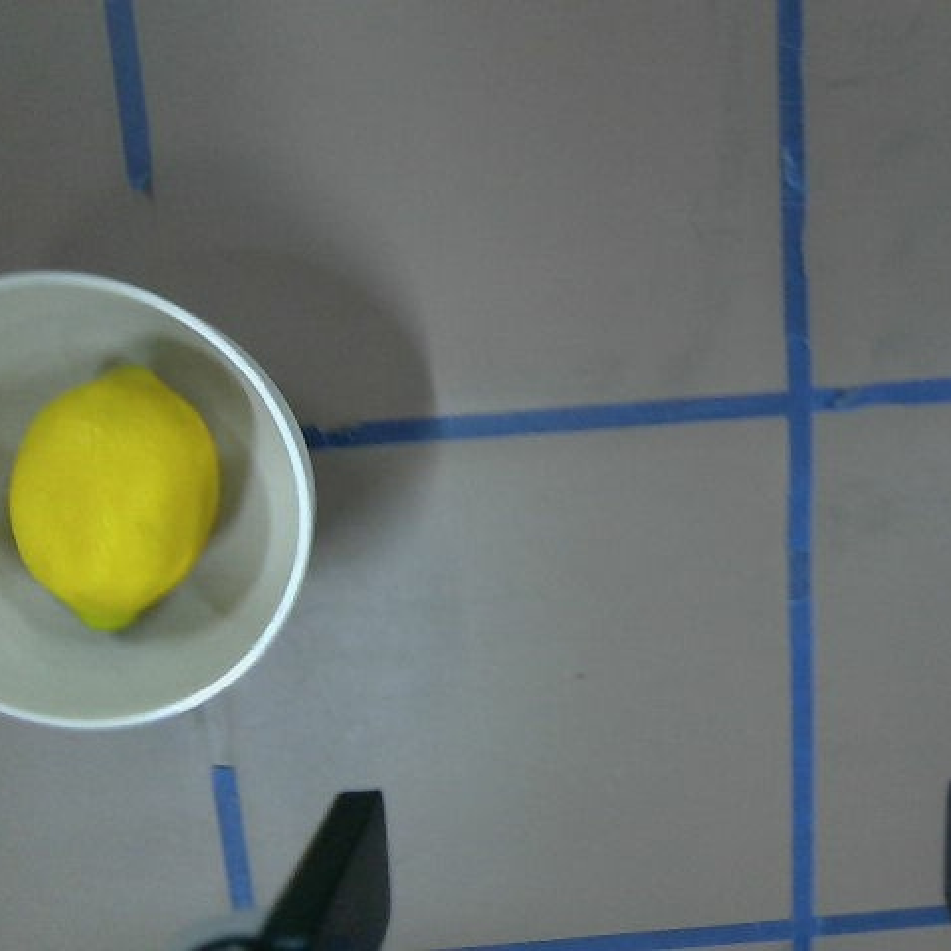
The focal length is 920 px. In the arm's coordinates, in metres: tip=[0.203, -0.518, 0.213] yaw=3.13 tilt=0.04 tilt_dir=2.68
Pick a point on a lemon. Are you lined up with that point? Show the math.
Lemon: pixel (115, 474)
Going straight down, the gripper lands at: (603, 549)
Gap right in the picture ≈ -0.164 m
Gap up in the picture ≈ 0.043 m
Picture right, in the arm's axes = (cos(yaw), sin(yaw)) = (cos(3.13), sin(3.13)) = (-1.000, 0.012)
Picture up, in the arm's axes = (-sin(yaw), cos(yaw)) = (-0.012, -1.000)
Move = gap right × picture right + gap up × picture up = -0.164 × (-1.000, 0.012) + 0.043 × (-0.012, -1.000) = (0.163, -0.045) m
New position = tip + move = (0.203, -0.518) + (0.163, -0.045) = (0.366, -0.563) m
Length of the move = √(0.163² + (-0.045)²) = 0.169 m
Lined up (within 0.02 m)? 0.169 ≥ 0.02, so no
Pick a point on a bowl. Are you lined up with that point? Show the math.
Bowl: pixel (40, 331)
Going straight down, the gripper lands at: (603, 549)
Gap right in the picture ≈ -0.195 m
Gap up in the picture ≈ 0.092 m
Picture right, in the arm's axes = (cos(yaw), sin(yaw)) = (cos(3.13), sin(3.13)) = (-1.000, 0.012)
Picture up, in the arm's axes = (-sin(yaw), cos(yaw)) = (-0.012, -1.000)
Move = gap right × picture right + gap up × picture up = -0.195 × (-1.000, 0.012) + 0.092 × (-0.012, -1.000) = (0.194, -0.094) m
New position = tip + move = (0.203, -0.518) + (0.194, -0.094) = (0.397, -0.612) m
Length of the move = √(0.194² + (-0.094)²) = 0.216 m
Lined up (within 0.02 m)? 0.216 ≥ 0.02, so no
